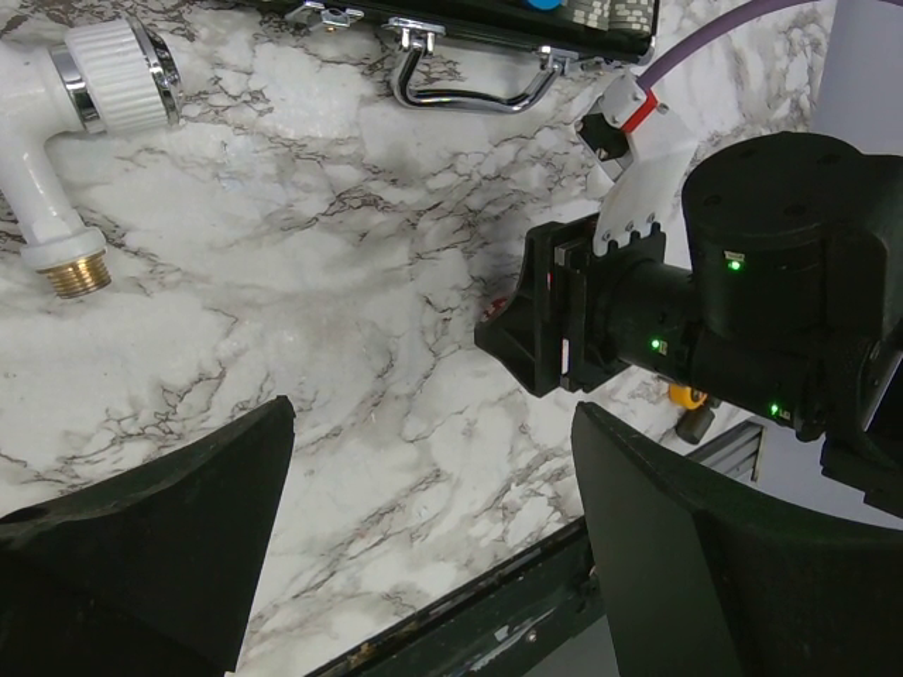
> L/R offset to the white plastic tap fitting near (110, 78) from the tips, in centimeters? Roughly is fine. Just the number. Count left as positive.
+11
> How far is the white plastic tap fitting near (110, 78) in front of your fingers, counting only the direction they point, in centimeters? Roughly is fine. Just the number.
11
